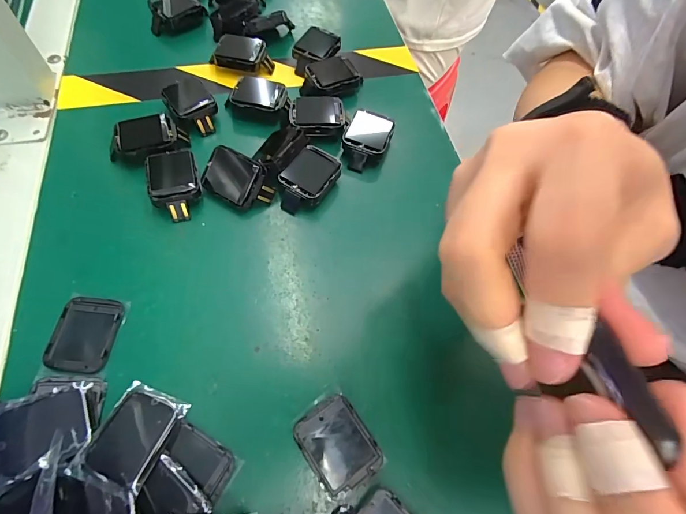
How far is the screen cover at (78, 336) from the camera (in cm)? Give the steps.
Edge pixels: (97, 298), (67, 374)
Real size ≈ 4.5 cm
Apparent size = √((97 - 67)² + (374 - 298)²) = 82 px
Focal length ≈ 360 px
Depth = focal length · real size / apparent size = 360 · 4.5 / 82 = 19.8 cm
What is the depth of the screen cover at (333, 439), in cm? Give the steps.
Edge pixels: (312, 406), (364, 483)
Real size ≈ 4.6 cm
Apparent size = √((364 - 312)² + (483 - 406)²) = 93 px
Depth = focal length · real size / apparent size = 360 · 4.6 / 93 = 17.8 cm
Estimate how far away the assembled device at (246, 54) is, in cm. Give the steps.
Edge pixels: (212, 54), (274, 63)
Real size ≈ 5.3 cm
Apparent size = √((274 - 212)² + (63 - 54)²) = 63 px
Depth = focal length · real size / apparent size = 360 · 5.3 / 63 = 30.3 cm
